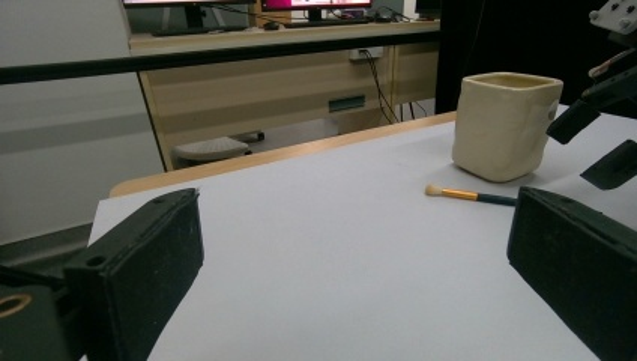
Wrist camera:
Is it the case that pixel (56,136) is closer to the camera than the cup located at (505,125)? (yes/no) no
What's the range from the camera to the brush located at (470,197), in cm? 34 cm
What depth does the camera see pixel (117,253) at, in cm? 6 cm
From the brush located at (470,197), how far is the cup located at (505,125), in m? 0.08 m
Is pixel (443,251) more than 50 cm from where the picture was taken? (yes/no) no
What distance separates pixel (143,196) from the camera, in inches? 15 in
